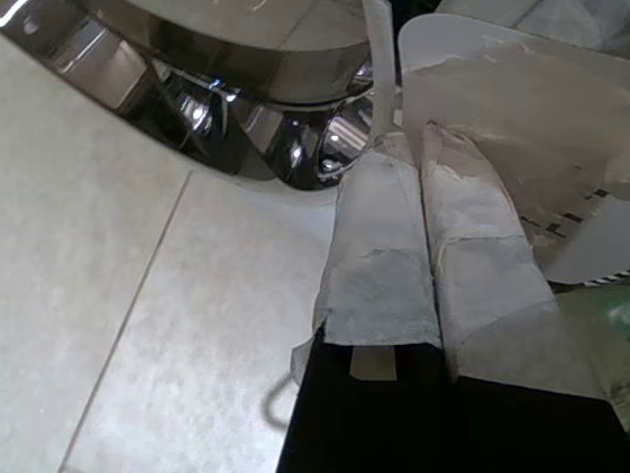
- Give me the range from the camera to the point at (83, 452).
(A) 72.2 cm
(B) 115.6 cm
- (A)
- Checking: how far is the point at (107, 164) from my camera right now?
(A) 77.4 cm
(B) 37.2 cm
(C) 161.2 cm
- (A)
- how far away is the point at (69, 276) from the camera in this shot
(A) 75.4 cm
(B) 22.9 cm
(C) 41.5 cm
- (A)
